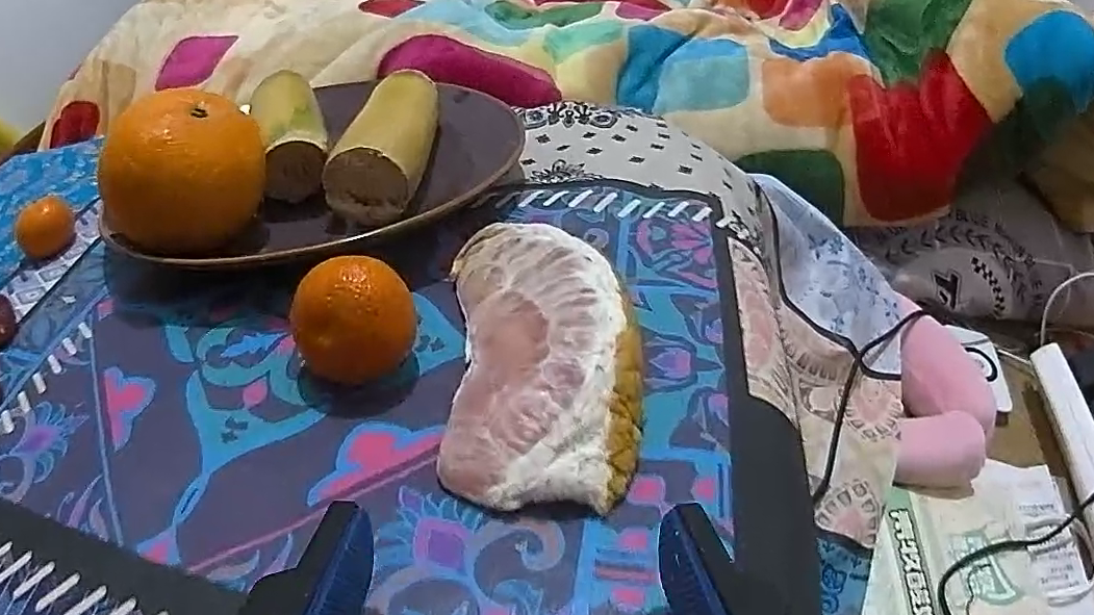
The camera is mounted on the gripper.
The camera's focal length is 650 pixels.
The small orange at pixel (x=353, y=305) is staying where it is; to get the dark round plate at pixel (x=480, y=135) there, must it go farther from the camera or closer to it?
closer

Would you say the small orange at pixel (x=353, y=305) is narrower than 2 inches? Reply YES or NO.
YES.

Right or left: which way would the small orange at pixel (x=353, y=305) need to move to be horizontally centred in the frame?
right

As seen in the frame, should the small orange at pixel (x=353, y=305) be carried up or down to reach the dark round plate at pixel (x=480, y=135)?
up

